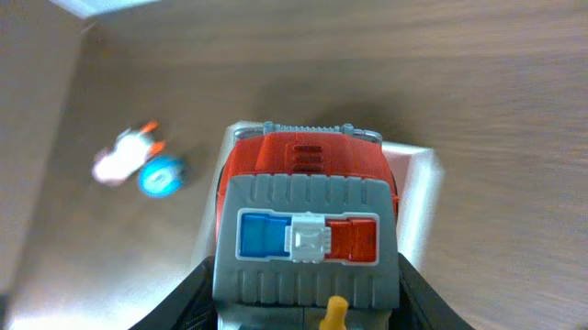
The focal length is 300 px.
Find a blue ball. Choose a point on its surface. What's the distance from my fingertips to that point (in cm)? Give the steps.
Where the fingertips would meet: at (290, 273), depth ≈ 9.5 cm
Blue ball: at (160, 175), depth ≈ 43.6 cm
Forward = object depth − fingertip depth = 43.6 − 9.5 = 34.1 cm
Right of the fingertips ≈ -19.2 cm
Down from the fingertips ≈ -1.8 cm
Distance = √(forward² + right² + down²) = √(34.1² + (-19.2)² + (-1.8)²) = 39.2 cm
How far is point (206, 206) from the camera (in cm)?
44.6
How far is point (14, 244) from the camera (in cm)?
75.0
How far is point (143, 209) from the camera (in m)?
0.522
